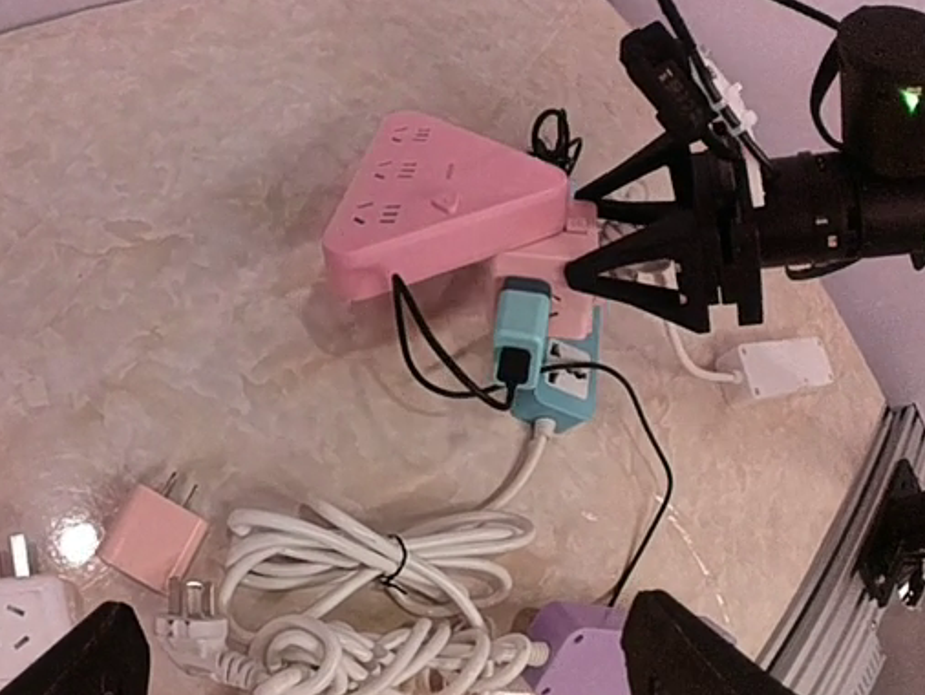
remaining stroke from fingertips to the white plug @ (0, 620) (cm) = 7.5
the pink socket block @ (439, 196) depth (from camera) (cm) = 33.2
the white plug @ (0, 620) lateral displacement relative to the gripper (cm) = left: 15.3
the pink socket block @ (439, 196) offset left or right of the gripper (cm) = right: 3.4
